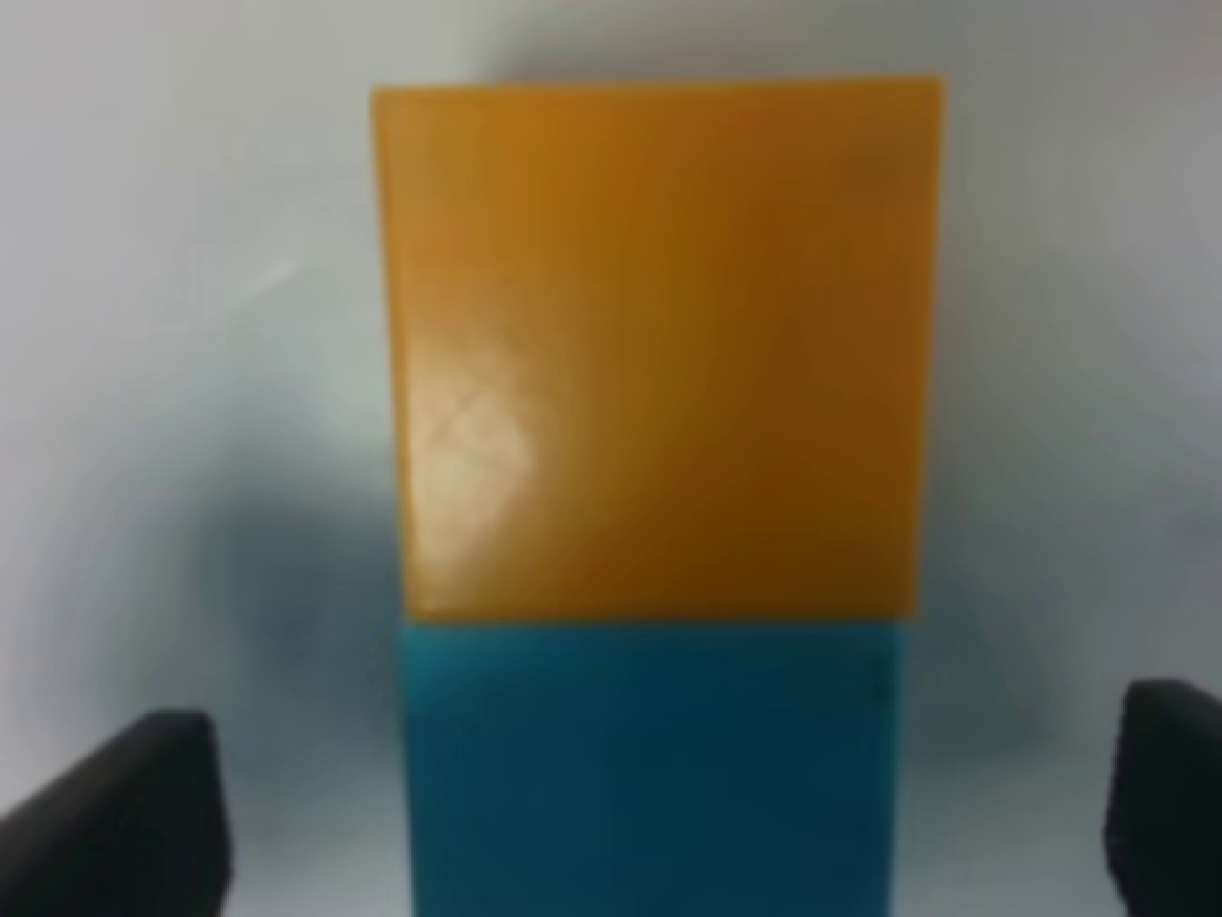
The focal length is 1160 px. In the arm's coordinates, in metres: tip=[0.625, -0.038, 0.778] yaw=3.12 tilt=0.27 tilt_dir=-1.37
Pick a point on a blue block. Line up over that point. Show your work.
Blue block: at (650, 767)
Going straight down, the gripper lands at: (639, 749)
Offset right in the picture ≈ 0.001 m
Offset up in the picture ≈ 0.005 m
Picture right, in the arm's axes = (cos(yaw), sin(yaw)) = (cos(3.12), sin(3.12)) = (-1.000, 0.022)
Picture up, in the arm's axes = (-sin(yaw), cos(yaw)) = (-0.022, -1.000)
Move = offset right · picture right + offset up · picture up = 0.001 · (-1.000, 0.022) + 0.005 · (-0.022, -1.000) = (-0.001, -0.005) m
Goal = tip + move = (0.625, -0.038) + (-0.001, -0.005) = (0.624, -0.043) m
Length of the move = √((-0.001)² + (-0.005)²) = 0.005 m
Lined up already (within 0.02 m)? 0.005 < 0.02, so yes
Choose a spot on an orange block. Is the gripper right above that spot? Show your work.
Orange block: at (659, 344)
Going straight down, the gripper lands at: (639, 749)
Offset right in the picture ≈ 0.001 m
Offset up in the picture ≈ 0.043 m
Picture right, in the arm's axes = (cos(yaw), sin(yaw)) = (cos(3.12), sin(3.12)) = (-1.000, 0.022)
Picture up, in the arm's axes = (-sin(yaw), cos(yaw)) = (-0.022, -1.000)
Move = offset right · picture right + offset up · picture up = 0.001 · (-1.000, 0.022) + 0.043 · (-0.022, -1.000) = (-0.002, -0.043) m
Goal = tip + move = (0.625, -0.038) + (-0.002, -0.043) = (0.623, -0.081) m
Length of the move = √((-0.002)² + (-0.043)²) = 0.043 m
Lined up (within 0.02 m)? 0.043 ≥ 0.02, so no
